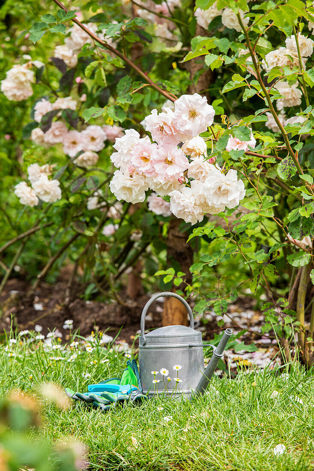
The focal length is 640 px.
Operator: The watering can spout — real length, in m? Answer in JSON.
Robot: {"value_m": 0.22}
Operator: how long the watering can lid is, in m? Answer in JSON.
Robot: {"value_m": 0.17}
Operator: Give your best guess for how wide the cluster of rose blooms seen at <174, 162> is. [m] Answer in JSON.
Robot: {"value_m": 0.37}
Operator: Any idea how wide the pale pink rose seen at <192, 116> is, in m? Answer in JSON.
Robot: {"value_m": 0.10}
